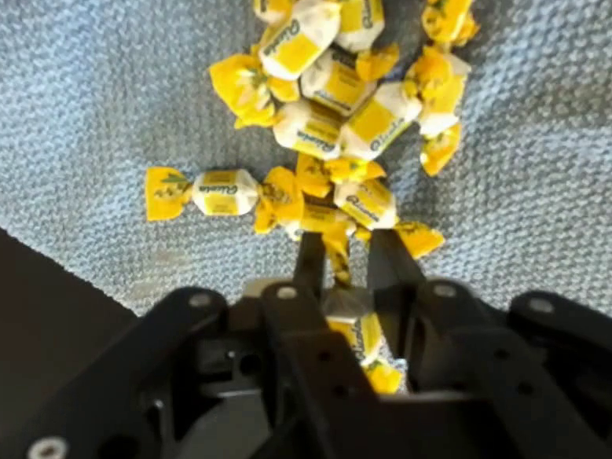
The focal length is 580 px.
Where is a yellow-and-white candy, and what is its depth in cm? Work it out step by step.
Position in the image: (302, 36)
Edge pixels: (268, 73), (331, 2)
Size in the image = sqrt((331 - 268)^2 + (73 - 2)^2) = 95 px
Real size ≈ 2.7 cm
Depth = focal length * real size / size in the image = 580 * 2.7 / 95 = 16.5 cm
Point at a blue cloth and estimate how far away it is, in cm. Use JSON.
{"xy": [51, 97], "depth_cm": 21.0}
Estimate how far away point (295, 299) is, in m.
0.126
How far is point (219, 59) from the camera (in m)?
0.196
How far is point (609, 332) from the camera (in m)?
0.112
